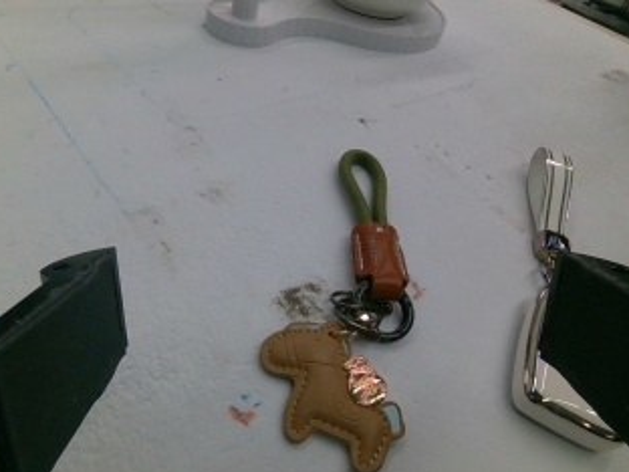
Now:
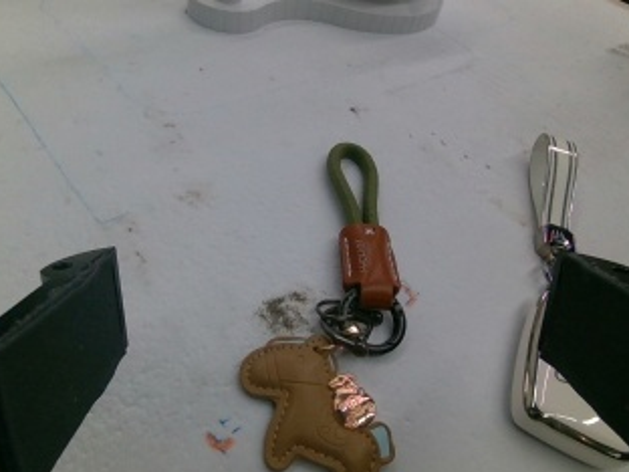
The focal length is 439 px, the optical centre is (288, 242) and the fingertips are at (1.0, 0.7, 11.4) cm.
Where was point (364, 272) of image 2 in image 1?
[376, 266]
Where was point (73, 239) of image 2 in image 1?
[103, 228]
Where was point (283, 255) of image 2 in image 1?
[298, 249]
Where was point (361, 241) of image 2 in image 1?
[373, 237]
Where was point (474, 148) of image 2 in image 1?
[476, 159]
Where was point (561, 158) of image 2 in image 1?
[558, 171]
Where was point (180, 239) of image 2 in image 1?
[202, 231]
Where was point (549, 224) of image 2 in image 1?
[547, 230]
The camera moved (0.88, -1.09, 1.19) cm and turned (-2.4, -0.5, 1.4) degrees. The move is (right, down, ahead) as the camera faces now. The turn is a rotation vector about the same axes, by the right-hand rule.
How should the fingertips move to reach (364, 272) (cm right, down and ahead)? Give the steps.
Same point in image 1: (376, 266)
Lens distortion: small
Without the rotation = (376, 266) rotated by (2.4, 0.5, -1.4) degrees = (380, 245)
Parallax in y = 245 - 272 = -27 px
Pixels from centre = 245 - 242 = 3 px
Depth = (focal length · move down - pixels from centre · move ahead) / parallax = (439 · (-1.09) - 3 · 1.19) / (-27) = (-478.51 - 3.57) / (-27) = -482.08 / (-27) = 17.9 cm
Right of the camera = (x - centre x) · depth / focal length = (364 - 288) · 17.9 / 439 = 3.1 cm
Down from the camera = (y - centre y) · depth / focal length = (272 - 242) · 17.9 / 439 = 1.2 cm
From the fingertips = (right, down, depth) - fingertips = (3.1, 1.2, 17.9) - (1.0, 0.7, 11.4) = (2.1, 0.5, 6.5) cm
Between the fingers? no
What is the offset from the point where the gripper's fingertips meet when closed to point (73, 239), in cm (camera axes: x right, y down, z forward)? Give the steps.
Same point in image 1: (103, 228)
Lens distortion: small
Without the rotation = (103, 228) rotated by (2.4, 0.5, -1.4) degrees = (107, 214)
Parallax in x = 107 - 73 = 34 px
Pixels from centre = 107 - 288 = -181 px
Depth = (focal length · move right - pixels from centre · move ahead) / parallax = (439 · 0.88 - (-181) · 1.19) / 34 = (386.32 - (-215.39)) / 34 = 601.71 / 34 = 17.7 cm
Right of the camera = (x - centre x) · depth / focal length = (73 - 288) · 17.7 / 439 = -8.7 cm
Down from the camera = (y - centre y) · depth / focal length = (239 - 242) · 17.7 / 439 = -0.1 cm
From the fingertips = (right, down, depth) - fingertips = (-8.7, -0.1, 17.7) - (1.0, 0.7, 11.4) = (-9.7, -0.8, 6.3) cm
Between the fingers? no
